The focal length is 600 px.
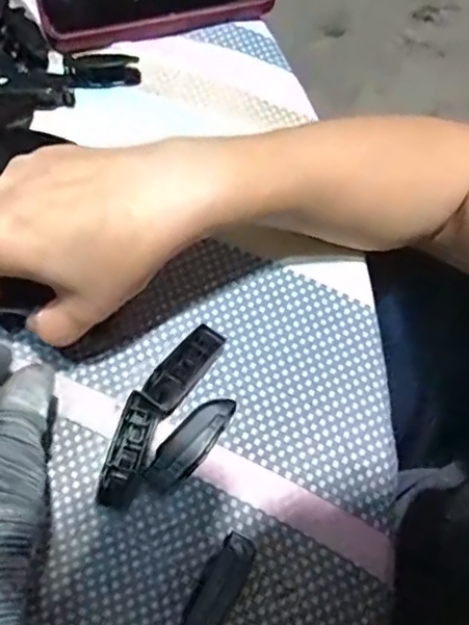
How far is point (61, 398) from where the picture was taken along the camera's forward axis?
31.4cm

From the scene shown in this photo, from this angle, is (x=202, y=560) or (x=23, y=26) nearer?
(x=202, y=560)

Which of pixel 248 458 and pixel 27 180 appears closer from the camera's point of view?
pixel 27 180

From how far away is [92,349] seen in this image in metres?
0.33

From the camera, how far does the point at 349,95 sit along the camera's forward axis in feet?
5.39

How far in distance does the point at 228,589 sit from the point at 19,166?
0.695 feet

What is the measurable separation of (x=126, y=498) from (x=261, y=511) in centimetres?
6.5

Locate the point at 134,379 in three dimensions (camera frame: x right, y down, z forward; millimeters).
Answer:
(-53, 35, 320)

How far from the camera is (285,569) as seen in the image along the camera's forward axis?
0.29 m

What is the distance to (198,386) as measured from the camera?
31.8 centimetres

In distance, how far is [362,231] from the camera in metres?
0.33

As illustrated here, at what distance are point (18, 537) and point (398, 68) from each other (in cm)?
155.0

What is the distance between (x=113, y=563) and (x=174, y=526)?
0.104ft

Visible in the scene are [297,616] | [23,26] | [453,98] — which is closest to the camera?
[297,616]

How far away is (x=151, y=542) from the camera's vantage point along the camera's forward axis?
0.29m

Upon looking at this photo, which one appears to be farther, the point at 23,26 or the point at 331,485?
the point at 23,26

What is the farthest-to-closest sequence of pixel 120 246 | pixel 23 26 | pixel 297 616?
pixel 23 26 → pixel 297 616 → pixel 120 246

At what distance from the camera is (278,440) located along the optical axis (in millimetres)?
309

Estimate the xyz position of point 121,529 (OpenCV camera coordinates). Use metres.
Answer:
(-0.054, 0.103, 0.292)

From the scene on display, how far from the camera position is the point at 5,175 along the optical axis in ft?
0.84

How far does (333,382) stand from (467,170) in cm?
14.3

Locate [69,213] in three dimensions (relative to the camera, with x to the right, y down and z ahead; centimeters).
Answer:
(-6.6, -4.0, 24.1)

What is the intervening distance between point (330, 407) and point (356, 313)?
5.5 centimetres
